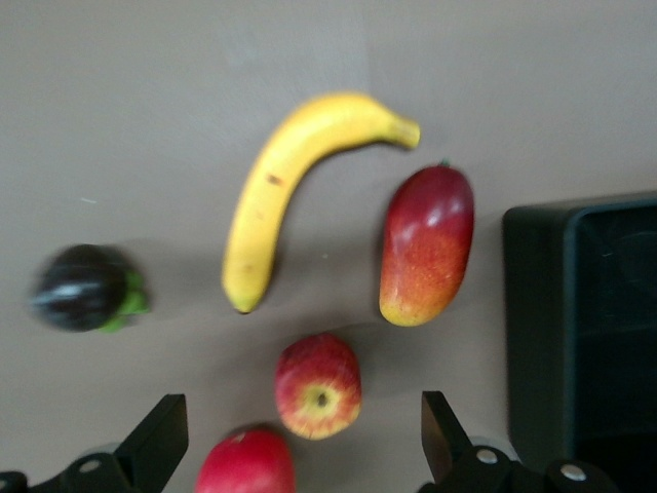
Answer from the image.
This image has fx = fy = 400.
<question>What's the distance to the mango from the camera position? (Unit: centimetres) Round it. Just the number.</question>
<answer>27</answer>
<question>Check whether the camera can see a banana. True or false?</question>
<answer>true</answer>
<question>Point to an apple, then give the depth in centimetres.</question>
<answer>(319, 385), 28 cm</answer>
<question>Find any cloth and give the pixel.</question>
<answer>not in frame</answer>
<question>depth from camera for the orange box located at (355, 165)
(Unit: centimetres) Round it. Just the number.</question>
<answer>orange box not visible</answer>
